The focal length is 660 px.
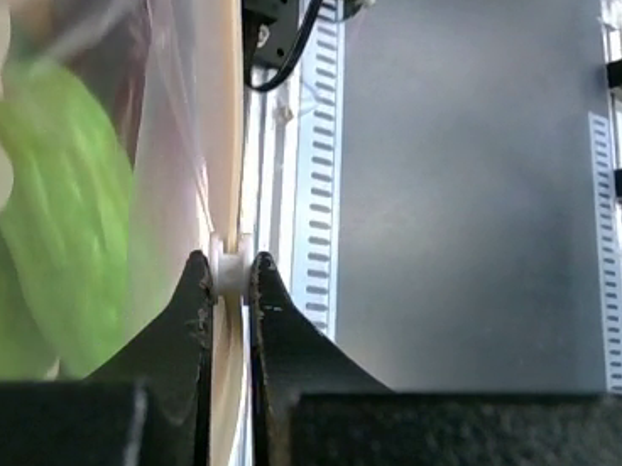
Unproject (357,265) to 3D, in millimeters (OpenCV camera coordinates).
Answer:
(31, 23, 471)

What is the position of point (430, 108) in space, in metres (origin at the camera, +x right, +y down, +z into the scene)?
(0.096, -0.101, 0.543)

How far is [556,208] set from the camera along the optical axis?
2.095 feet

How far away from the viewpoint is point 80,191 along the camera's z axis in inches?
7.76

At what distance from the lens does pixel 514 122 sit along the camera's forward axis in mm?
614

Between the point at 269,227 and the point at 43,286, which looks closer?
the point at 43,286

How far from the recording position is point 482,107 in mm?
588

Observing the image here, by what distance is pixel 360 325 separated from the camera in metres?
0.467

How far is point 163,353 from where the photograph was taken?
0.297 feet

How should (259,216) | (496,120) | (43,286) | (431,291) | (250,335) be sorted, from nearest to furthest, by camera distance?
(250,335)
(43,286)
(259,216)
(431,291)
(496,120)

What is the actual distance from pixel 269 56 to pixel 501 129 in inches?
10.15

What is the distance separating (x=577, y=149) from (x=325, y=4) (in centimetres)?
32.5

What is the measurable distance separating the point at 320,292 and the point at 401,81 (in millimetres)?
189

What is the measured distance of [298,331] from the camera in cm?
10.1

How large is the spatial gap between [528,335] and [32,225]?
0.481 metres

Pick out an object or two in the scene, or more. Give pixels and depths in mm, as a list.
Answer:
- zipper [222, 32]: 132 mm

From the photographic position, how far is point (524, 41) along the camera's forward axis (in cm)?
64.5

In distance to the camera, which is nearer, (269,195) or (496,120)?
(269,195)
